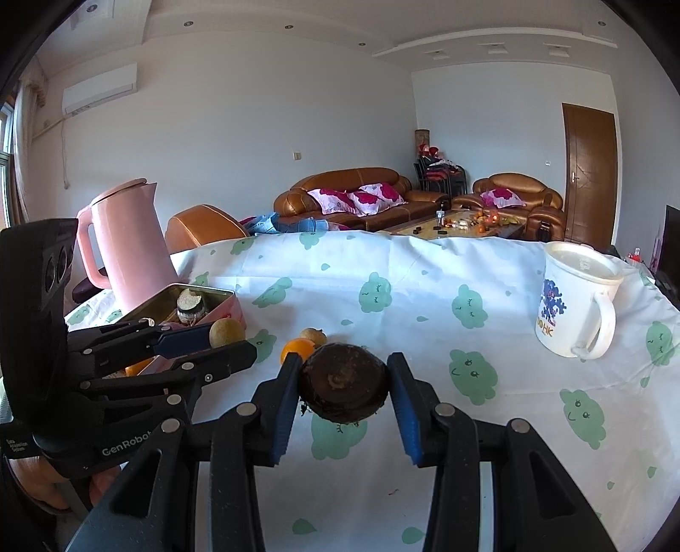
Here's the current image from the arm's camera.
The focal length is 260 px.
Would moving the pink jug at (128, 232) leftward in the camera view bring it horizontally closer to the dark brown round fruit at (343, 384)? no
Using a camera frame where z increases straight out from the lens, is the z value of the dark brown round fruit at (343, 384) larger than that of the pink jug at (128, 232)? no
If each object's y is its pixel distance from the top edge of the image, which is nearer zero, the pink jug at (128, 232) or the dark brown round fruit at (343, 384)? the pink jug
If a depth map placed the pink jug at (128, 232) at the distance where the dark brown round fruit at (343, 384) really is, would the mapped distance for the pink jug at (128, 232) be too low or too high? too low
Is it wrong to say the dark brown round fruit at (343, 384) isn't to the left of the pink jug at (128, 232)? no
